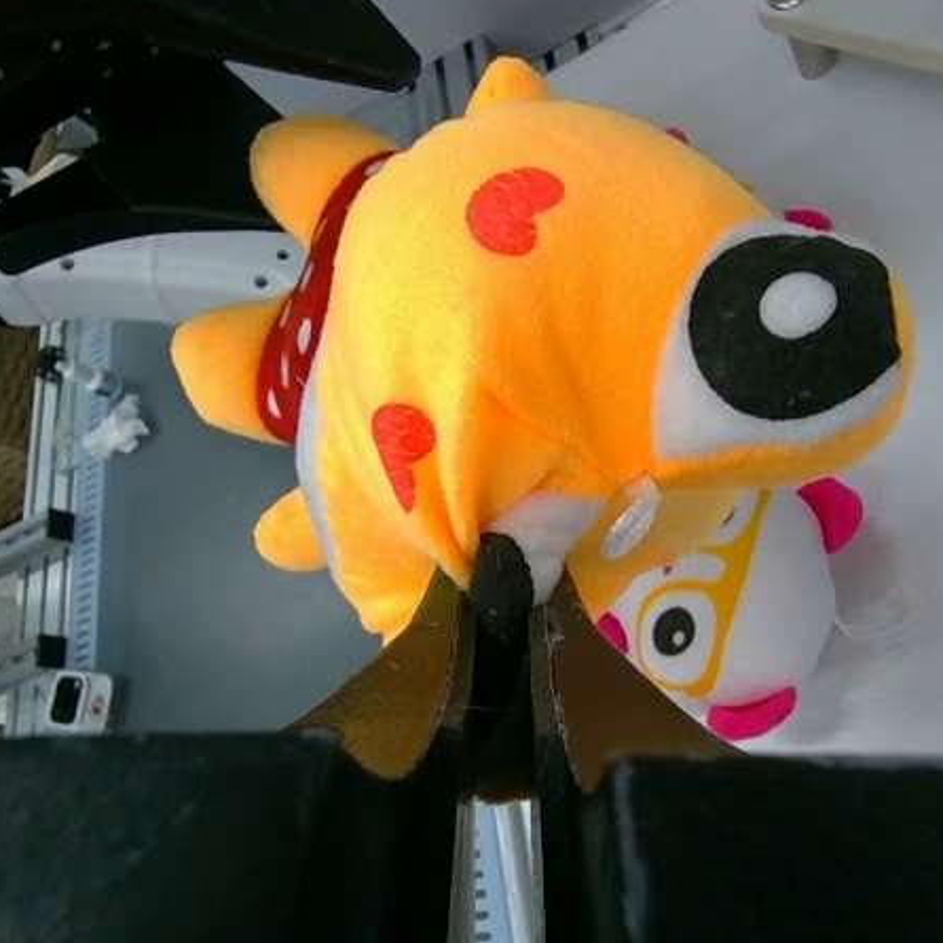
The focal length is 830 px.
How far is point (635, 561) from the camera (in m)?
0.139
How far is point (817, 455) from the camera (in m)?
0.118
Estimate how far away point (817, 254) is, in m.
0.117
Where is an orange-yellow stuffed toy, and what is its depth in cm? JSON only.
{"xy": [552, 337], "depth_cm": 12.2}
